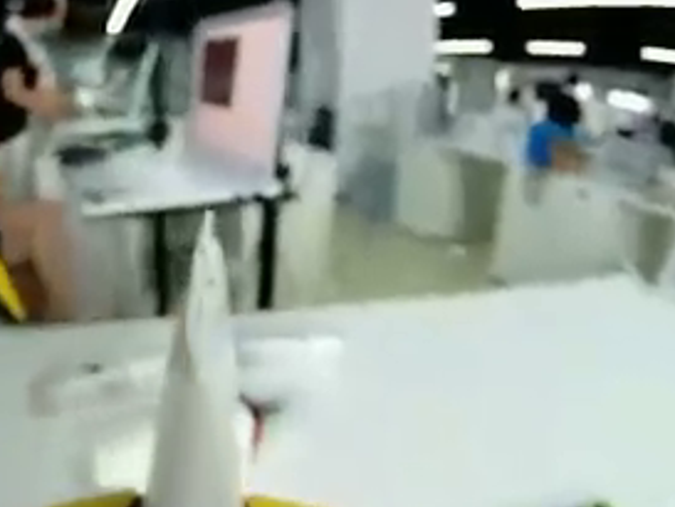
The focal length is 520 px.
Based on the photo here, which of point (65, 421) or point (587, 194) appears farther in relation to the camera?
point (587, 194)

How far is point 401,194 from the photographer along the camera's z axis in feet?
12.939

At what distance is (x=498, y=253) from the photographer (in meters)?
3.017

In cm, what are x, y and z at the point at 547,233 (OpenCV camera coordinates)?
(115.1, -10.3, 269.1)

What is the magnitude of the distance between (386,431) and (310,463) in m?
0.081

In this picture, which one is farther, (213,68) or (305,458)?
(213,68)

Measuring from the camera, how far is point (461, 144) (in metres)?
3.349

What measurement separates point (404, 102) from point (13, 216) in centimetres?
332.3

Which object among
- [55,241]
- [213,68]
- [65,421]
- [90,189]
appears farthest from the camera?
[55,241]

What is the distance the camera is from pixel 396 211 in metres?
4.081

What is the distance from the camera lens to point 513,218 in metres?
2.886

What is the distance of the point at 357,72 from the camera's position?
425.1 cm

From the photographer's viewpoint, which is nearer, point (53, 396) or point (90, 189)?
point (53, 396)

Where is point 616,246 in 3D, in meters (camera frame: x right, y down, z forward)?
(1.416, -0.036, 2.363)

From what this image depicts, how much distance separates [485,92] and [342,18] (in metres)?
1.617

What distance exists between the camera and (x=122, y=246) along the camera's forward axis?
1.628m

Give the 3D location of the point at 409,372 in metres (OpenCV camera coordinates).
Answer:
(0.077, 0.120, 0.532)

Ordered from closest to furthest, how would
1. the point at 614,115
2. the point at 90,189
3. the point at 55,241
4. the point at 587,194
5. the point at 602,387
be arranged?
1. the point at 602,387
2. the point at 90,189
3. the point at 55,241
4. the point at 587,194
5. the point at 614,115

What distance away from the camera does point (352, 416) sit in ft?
1.448

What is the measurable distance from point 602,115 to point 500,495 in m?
4.639

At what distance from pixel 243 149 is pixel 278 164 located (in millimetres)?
80

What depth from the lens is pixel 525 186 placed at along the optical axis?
2768mm

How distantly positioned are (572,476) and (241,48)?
0.695 metres
